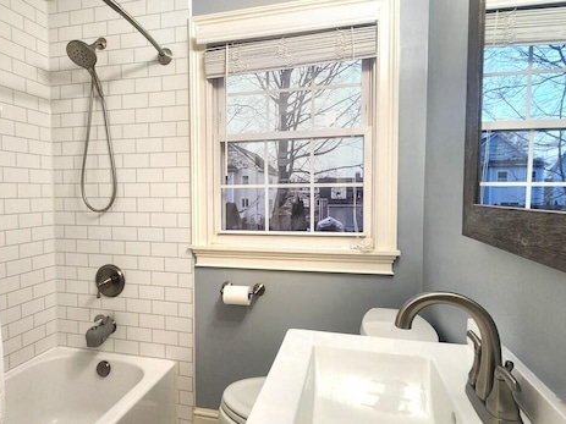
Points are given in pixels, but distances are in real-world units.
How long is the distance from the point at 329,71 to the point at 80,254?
1.81m

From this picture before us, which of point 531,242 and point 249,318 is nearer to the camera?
point 531,242

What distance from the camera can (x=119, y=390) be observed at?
1693mm

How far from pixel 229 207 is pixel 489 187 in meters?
1.27

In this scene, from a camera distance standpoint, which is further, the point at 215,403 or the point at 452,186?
the point at 215,403

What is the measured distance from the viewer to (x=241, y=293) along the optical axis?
1.44 m

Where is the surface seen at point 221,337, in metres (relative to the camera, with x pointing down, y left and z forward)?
(0.70, 0.33, 1.59)

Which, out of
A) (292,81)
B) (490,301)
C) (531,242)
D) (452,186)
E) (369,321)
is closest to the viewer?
(531,242)

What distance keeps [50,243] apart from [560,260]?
2333 millimetres

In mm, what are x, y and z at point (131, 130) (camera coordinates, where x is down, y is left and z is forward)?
(-465, 848, 1665)

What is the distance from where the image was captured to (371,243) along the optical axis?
1.39 metres

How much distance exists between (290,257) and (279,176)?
0.44 m

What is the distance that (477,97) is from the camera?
2.39 ft

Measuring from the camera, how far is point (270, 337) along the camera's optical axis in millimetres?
1509

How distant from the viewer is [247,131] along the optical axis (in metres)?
1.58

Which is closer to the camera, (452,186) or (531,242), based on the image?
(531,242)

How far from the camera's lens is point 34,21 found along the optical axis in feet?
5.66

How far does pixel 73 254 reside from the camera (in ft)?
5.97

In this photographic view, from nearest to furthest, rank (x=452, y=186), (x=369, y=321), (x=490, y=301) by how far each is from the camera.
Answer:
1. (x=490, y=301)
2. (x=452, y=186)
3. (x=369, y=321)

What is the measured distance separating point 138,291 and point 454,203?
1702mm

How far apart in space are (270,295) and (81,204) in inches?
50.2

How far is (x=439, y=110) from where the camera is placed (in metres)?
1.11

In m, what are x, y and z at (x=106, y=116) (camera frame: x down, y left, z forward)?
(-0.55, 0.99, 1.69)
